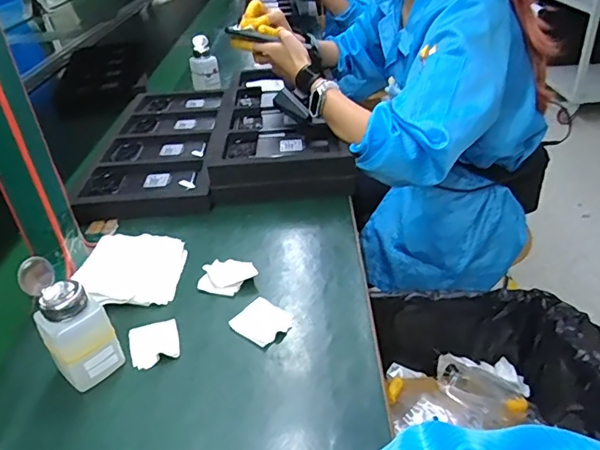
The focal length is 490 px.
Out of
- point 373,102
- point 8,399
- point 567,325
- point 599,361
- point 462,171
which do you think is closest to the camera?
point 8,399

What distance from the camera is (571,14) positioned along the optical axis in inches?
79.57

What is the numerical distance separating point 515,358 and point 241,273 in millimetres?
491

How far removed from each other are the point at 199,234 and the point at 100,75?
30.38 inches

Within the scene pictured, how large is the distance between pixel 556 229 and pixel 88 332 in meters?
1.584

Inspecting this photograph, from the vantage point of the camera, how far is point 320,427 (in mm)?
439

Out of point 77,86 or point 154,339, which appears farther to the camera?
point 77,86

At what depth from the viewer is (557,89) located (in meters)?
2.220

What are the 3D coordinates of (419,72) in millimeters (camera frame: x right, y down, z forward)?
(172, -218, 706)

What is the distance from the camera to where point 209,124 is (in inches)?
36.96

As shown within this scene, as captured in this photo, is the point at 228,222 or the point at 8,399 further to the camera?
the point at 228,222

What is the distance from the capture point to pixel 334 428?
1.433 ft

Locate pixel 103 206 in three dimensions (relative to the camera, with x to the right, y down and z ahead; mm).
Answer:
(-284, -27, 712)

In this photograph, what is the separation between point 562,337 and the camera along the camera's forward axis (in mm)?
671

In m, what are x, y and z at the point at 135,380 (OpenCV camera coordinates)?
(-0.162, 0.153, 0.485)

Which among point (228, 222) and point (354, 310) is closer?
point (354, 310)

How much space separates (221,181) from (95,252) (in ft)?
0.667

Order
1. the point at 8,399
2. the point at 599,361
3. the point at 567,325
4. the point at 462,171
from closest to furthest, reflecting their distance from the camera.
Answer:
1. the point at 8,399
2. the point at 599,361
3. the point at 567,325
4. the point at 462,171

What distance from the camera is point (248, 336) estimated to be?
20.37 inches

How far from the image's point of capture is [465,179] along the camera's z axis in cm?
89.5

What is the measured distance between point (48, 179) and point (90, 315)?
0.175m

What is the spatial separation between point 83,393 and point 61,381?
0.099 feet

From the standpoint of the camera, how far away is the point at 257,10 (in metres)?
0.833
